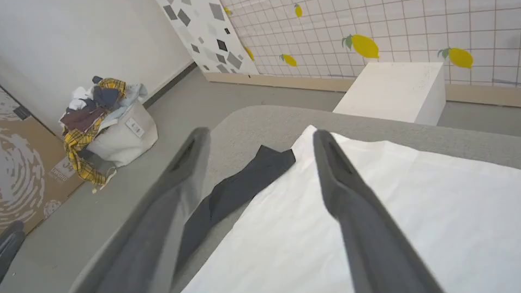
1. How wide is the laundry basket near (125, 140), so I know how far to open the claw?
22 cm.
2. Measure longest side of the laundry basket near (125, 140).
33 cm.
